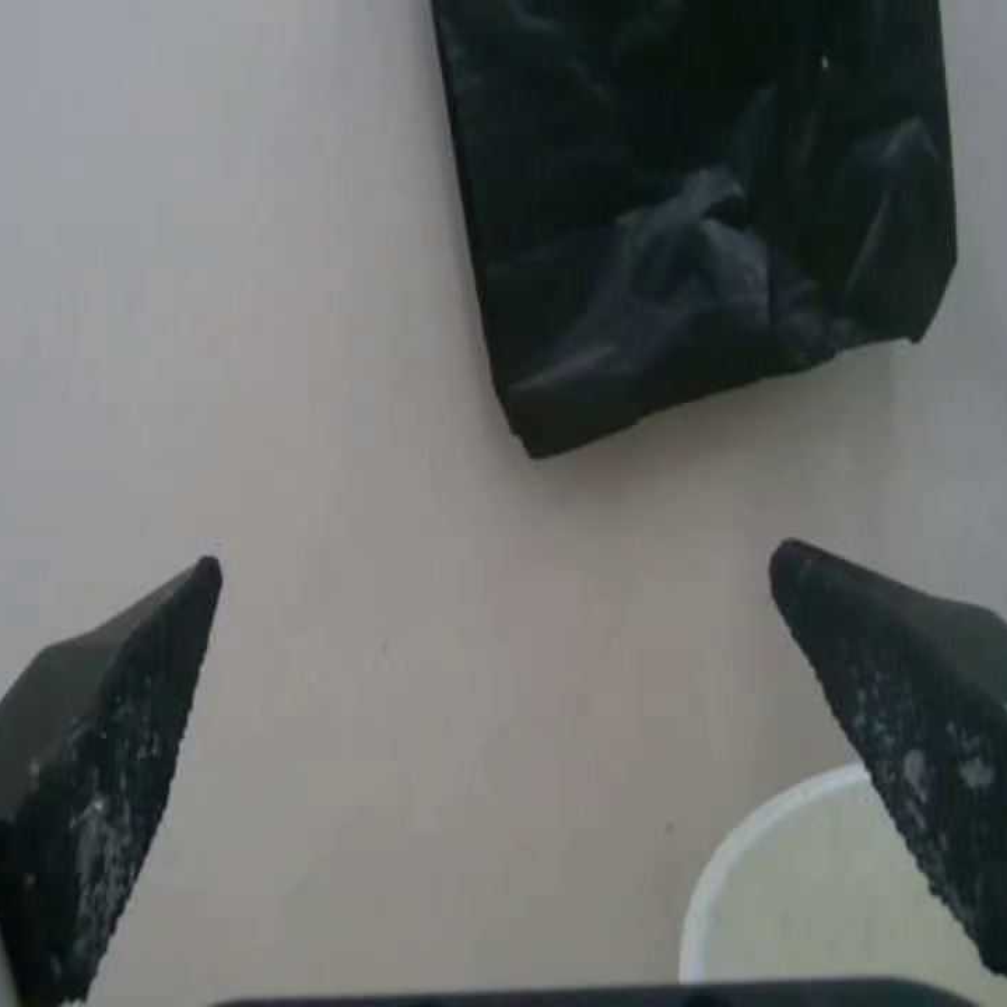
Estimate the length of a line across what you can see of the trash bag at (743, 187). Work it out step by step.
True span ≈ 30.4 cm
Edge pixels: (468, 231), (950, 155)
Span in pixels = sqrt((950 - 468)^2 + (231 - 155)^2) = 488 px
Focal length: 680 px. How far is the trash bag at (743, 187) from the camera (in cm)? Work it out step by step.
Distance = focal length * true span / span in pixels = 680 * 30.4 / 488 = 42.4 cm
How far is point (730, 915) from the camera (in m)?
0.299
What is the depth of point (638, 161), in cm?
42.9
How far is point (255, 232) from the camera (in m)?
0.449
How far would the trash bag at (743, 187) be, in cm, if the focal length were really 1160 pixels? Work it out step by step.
Distance = focal length * true span / span in pixels = 1160 * 30.4 / 488 = 72.3 cm
